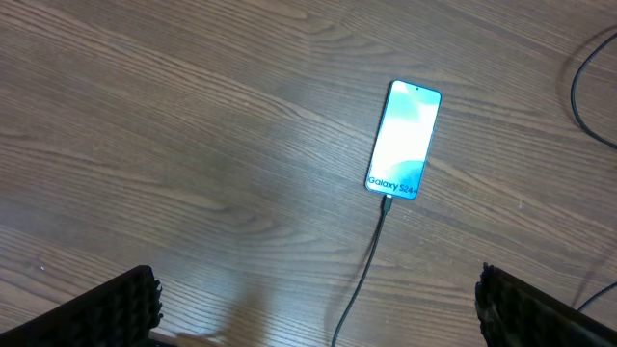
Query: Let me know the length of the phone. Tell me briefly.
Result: 6.1 in.
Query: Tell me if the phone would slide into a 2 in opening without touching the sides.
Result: no
